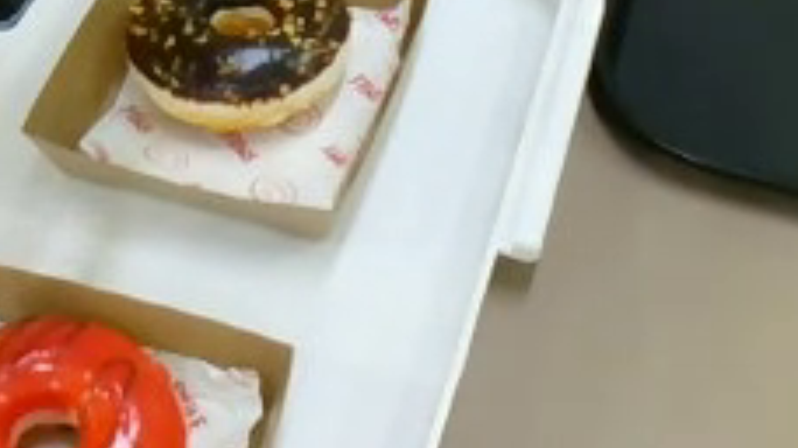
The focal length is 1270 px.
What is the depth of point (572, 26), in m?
0.539
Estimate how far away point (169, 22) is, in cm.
52.1
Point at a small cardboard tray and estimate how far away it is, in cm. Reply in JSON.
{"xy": [82, 85], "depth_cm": 50.6}
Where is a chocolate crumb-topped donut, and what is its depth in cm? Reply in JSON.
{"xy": [236, 40], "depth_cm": 51.8}
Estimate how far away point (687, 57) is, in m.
0.556
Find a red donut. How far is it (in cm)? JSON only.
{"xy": [50, 372], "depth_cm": 40.9}
